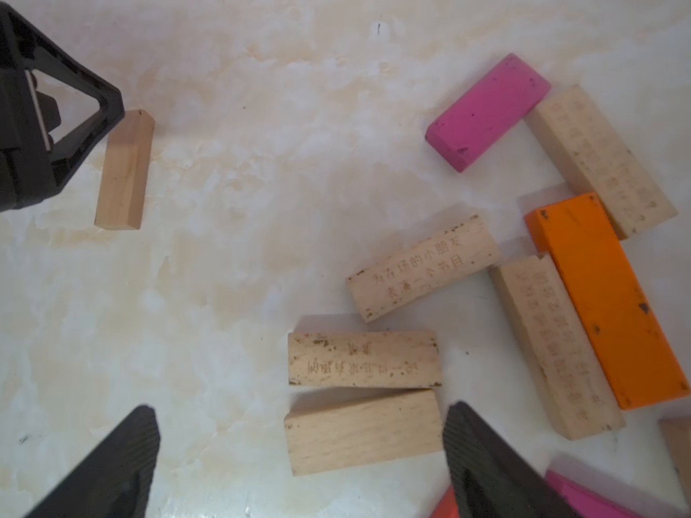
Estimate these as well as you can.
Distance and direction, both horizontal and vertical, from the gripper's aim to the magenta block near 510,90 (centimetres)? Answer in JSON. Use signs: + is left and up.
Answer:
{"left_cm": -11.6, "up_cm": 6.3}
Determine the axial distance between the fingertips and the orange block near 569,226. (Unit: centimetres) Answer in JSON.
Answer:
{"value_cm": 9.2}
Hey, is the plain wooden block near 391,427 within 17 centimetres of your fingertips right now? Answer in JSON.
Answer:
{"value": true}
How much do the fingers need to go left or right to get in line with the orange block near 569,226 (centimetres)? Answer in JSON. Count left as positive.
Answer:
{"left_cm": -13.3}
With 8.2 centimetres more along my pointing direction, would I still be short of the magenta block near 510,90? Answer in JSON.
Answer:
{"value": true}
